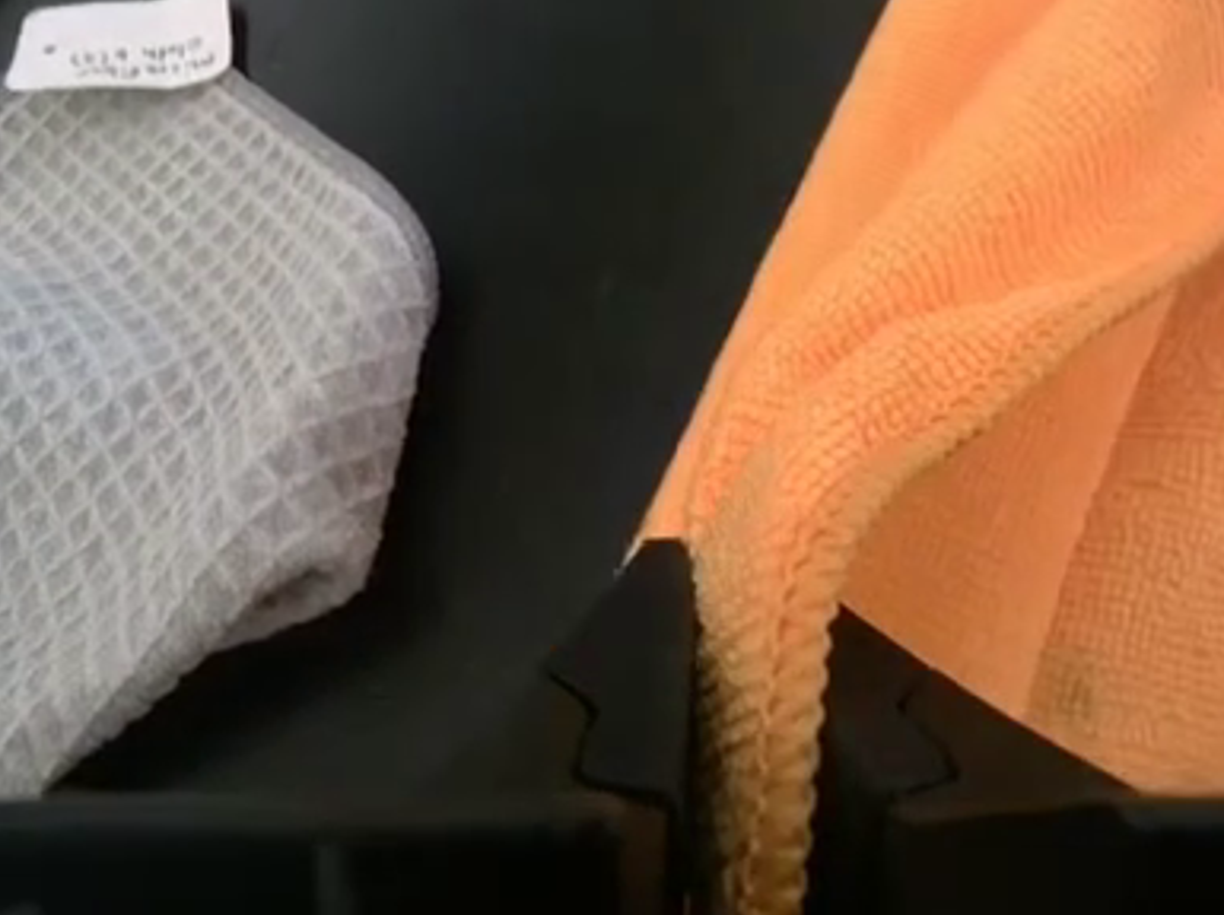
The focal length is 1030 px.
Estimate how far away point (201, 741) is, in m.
0.172
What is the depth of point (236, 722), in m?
0.171
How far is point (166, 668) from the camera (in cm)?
15.7
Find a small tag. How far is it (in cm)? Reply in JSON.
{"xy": [151, 42], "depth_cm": 24.4}
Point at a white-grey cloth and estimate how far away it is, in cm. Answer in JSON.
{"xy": [4, 471], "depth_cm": 18.9}
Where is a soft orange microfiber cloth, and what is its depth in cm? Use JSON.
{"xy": [1155, 417], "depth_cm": 13.0}
